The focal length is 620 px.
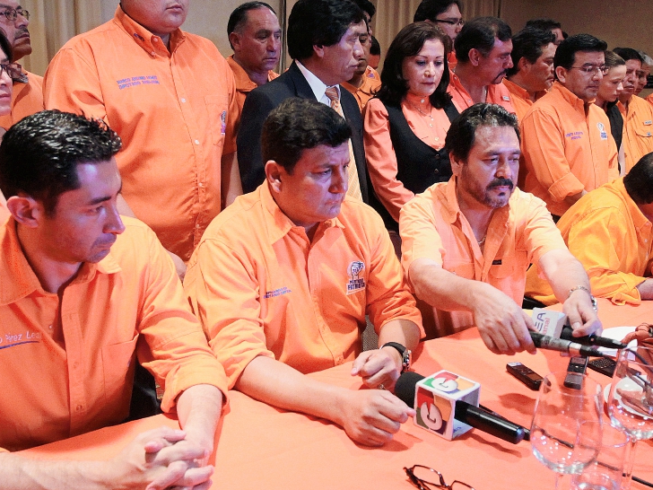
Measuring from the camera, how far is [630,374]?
3.60ft

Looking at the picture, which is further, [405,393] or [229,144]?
[229,144]

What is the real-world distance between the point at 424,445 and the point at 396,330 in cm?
51

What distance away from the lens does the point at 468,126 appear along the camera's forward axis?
2.03 metres

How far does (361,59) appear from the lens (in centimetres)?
330

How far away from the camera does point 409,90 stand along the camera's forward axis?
2929 millimetres

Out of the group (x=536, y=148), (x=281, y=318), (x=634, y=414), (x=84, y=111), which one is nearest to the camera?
(x=634, y=414)

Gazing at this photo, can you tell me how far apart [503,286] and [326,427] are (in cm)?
113

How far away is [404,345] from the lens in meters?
1.65

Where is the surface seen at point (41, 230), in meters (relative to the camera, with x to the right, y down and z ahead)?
(-0.56, -0.03, 1.24)

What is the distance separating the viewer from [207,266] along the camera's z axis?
5.24ft

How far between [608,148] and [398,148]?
1534 millimetres

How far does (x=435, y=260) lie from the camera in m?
1.91

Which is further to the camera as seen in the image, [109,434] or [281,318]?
[281,318]

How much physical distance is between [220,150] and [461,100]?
1507 millimetres

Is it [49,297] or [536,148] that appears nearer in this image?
[49,297]

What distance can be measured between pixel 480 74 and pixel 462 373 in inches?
89.2

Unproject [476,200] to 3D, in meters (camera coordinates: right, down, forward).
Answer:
(0.50, -0.15, 2.08)

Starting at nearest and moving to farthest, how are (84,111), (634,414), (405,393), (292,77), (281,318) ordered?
(634,414) < (405,393) < (281,318) < (84,111) < (292,77)

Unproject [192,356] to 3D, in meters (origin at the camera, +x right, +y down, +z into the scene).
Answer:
(-0.29, 0.24, 1.37)

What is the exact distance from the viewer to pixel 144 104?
7.22ft

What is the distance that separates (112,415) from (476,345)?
95 centimetres

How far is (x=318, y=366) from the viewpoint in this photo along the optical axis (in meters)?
1.73
